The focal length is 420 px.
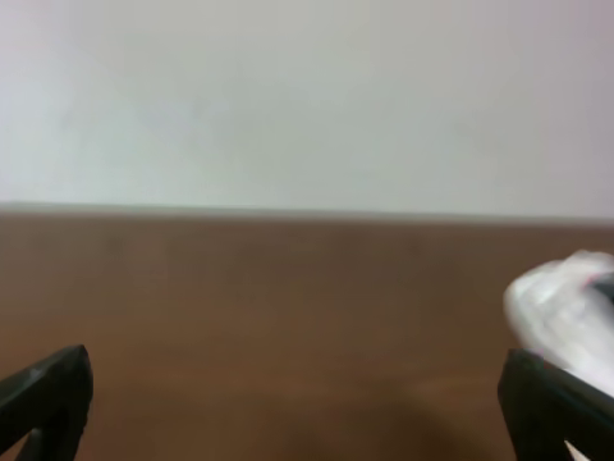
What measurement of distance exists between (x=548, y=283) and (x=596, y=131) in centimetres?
25.2

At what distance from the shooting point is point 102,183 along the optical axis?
66.8cm

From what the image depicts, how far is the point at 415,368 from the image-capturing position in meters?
0.38

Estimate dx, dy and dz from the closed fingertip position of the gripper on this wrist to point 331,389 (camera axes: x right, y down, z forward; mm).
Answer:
(24, 102, 261)

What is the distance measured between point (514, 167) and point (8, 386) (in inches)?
24.91

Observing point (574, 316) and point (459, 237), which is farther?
point (459, 237)

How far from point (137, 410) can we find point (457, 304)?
0.33m

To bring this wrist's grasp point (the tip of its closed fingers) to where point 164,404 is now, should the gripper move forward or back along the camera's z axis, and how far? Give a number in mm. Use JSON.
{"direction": "forward", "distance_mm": 246}

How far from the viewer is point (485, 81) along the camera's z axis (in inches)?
21.18

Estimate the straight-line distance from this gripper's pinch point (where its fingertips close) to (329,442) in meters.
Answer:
0.25

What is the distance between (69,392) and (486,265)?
1.677 feet

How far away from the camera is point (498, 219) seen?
0.62 metres

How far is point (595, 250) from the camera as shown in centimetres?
54.6

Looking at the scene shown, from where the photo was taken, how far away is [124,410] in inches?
13.15

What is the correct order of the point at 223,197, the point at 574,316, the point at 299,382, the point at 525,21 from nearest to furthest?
the point at 299,382 < the point at 574,316 < the point at 525,21 < the point at 223,197

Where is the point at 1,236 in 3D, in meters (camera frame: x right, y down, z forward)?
(-0.438, 0.008, 0.577)

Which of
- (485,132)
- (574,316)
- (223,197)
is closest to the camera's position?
(574,316)

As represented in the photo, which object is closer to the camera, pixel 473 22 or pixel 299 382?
pixel 299 382

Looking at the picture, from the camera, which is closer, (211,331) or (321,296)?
(211,331)

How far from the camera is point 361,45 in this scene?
1.737 feet

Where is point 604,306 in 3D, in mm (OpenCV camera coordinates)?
(287, 74, 406)

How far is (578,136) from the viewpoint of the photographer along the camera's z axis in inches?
22.12

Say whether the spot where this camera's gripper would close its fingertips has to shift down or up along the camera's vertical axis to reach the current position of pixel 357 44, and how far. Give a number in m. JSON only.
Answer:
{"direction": "up", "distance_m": 0.272}

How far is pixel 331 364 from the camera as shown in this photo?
0.38 m

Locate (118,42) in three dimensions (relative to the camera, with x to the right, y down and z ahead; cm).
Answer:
(-26.0, -25.9, 56.0)

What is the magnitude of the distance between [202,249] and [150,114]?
0.22 m

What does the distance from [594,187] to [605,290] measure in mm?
235
